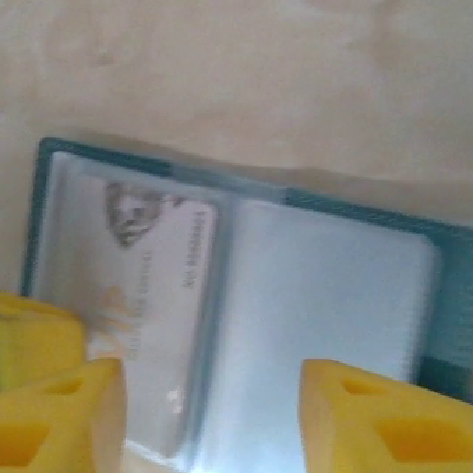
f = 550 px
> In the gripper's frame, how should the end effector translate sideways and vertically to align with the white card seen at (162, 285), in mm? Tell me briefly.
Move the gripper 16 millimetres left and 37 millimetres down.
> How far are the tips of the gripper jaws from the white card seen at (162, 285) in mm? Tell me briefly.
88 millimetres from the fingertips.
